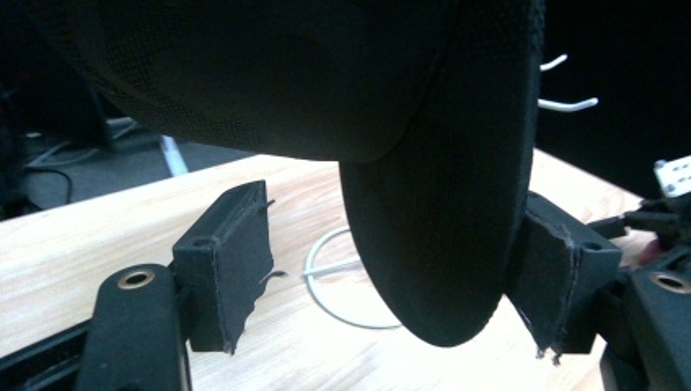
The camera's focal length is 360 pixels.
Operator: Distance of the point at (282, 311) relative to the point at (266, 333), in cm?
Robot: 2.5 centimeters
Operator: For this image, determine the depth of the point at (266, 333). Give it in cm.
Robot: 30.1 centimeters
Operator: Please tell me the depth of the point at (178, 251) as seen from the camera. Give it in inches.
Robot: 2.8 inches
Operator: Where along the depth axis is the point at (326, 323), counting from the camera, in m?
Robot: 0.311 meters
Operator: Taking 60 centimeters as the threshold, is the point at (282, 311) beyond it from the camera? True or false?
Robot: False
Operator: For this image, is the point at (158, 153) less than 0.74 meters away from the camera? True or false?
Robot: False
